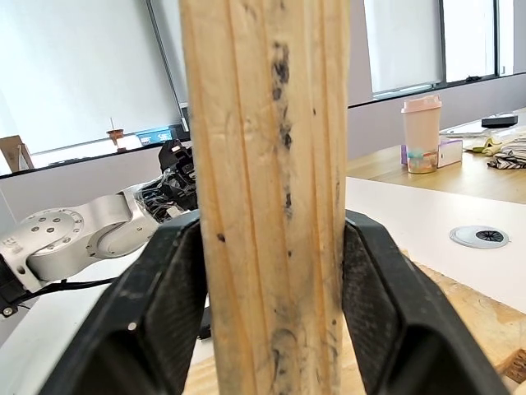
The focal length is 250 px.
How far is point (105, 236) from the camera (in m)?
0.270
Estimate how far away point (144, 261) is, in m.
0.060
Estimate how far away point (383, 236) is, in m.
0.067
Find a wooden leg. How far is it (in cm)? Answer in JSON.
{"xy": [267, 61], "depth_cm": 6.0}
